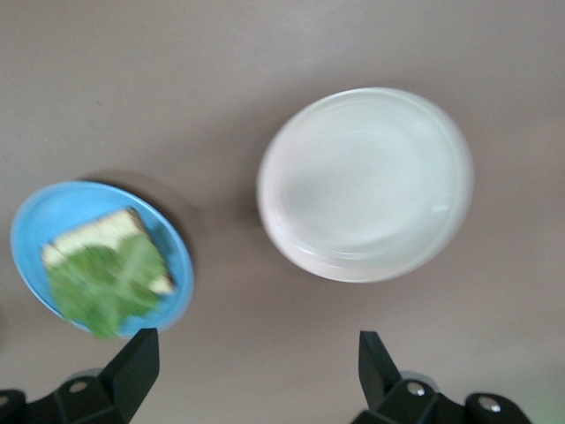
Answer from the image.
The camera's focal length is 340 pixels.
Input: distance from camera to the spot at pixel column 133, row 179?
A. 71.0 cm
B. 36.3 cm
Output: B
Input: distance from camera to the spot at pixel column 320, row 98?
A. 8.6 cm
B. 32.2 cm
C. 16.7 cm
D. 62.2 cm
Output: B
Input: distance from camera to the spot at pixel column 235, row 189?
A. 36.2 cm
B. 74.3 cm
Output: A
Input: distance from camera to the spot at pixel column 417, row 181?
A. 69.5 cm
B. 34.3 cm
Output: B
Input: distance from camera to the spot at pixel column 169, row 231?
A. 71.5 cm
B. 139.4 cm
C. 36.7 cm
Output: C
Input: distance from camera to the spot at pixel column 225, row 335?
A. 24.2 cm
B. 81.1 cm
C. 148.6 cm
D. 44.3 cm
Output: D
